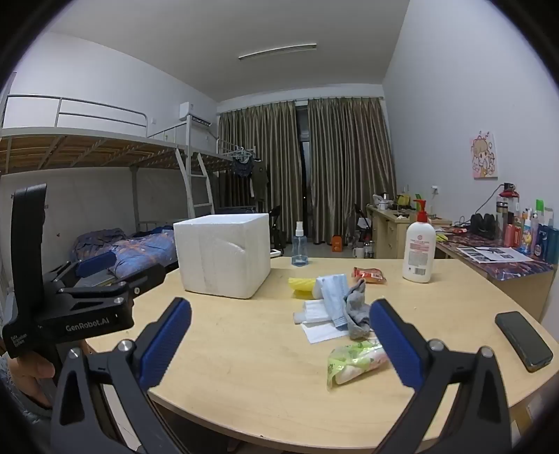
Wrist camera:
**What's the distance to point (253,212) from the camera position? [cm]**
Somewhere near 376.6 centimetres.

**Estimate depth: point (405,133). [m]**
About 2.430 metres from the camera.

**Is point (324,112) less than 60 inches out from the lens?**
no

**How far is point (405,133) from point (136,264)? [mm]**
Best guess: 3466 millimetres.

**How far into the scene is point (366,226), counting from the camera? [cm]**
It's about 294.2 centimetres away.

